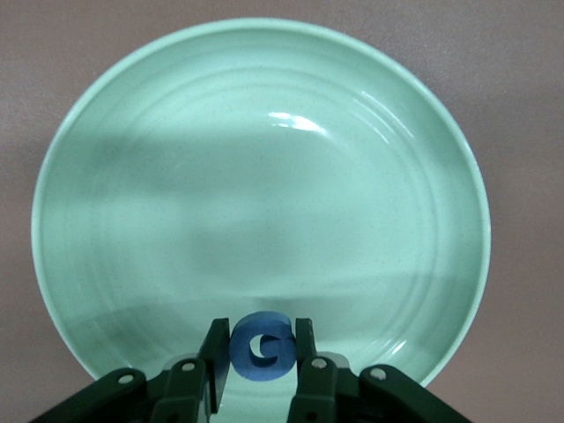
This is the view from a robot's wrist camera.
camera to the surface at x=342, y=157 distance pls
Around 0.157 meters
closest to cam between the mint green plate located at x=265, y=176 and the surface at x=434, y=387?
The mint green plate located at x=265, y=176
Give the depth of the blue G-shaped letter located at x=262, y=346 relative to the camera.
Around 0.153 meters
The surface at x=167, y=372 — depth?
Around 0.122 meters
